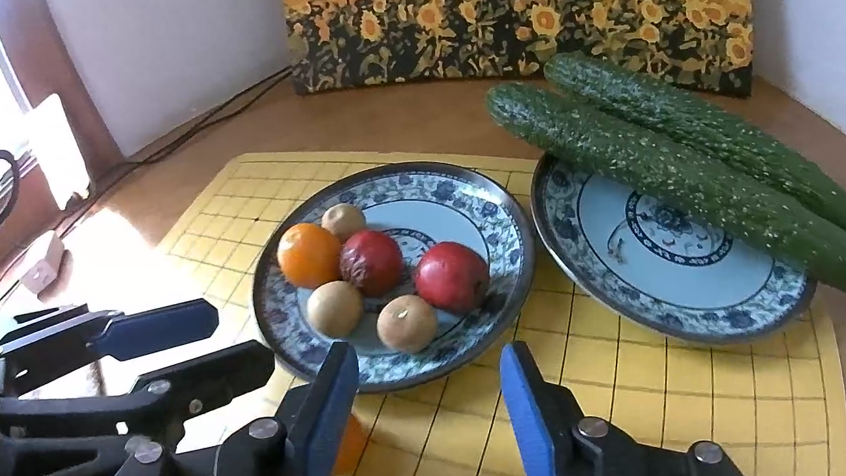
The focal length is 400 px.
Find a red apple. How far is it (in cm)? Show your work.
Location: (450, 275)
Edge pixels: (419, 261), (485, 294)
Span in pixels = √((485 − 419)² + (294 − 261)²) = 74 px
True span ≈ 3.1 cm
Distance = focal length × true span / span in pixels = 400 × 3.1 / 74 = 16.8 cm
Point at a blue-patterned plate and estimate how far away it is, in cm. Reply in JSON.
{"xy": [431, 189], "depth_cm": 23.6}
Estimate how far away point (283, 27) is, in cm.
43.1
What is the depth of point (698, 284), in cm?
16.1
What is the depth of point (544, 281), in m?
0.186
